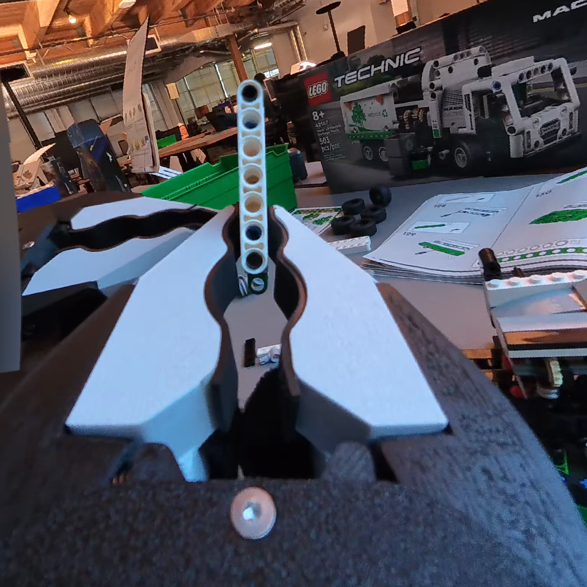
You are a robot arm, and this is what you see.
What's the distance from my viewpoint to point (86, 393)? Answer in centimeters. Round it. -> ~7 centimeters
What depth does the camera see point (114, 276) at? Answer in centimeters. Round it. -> ~15 centimeters
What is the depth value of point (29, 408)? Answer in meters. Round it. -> ~0.07 meters
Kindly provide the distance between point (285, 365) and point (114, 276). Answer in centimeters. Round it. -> ~11 centimeters
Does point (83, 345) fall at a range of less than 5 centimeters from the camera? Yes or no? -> No
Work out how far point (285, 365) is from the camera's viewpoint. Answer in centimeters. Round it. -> ~8 centimeters
